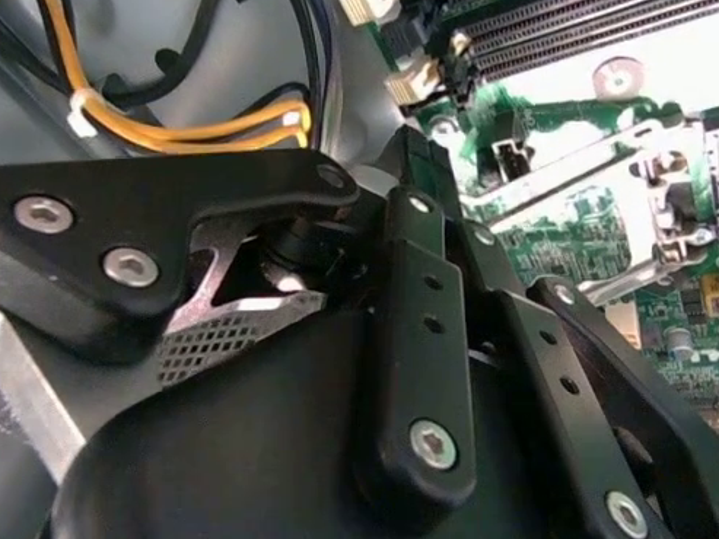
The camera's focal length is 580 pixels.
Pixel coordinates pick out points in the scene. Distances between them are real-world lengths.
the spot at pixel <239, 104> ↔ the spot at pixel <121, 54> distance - 3.8 centimeters.
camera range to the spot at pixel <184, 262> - 8.0 centimeters.
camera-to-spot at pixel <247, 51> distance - 16.3 centimeters.
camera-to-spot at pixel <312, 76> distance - 13.6 centimeters.
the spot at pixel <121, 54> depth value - 17.2 centimeters.
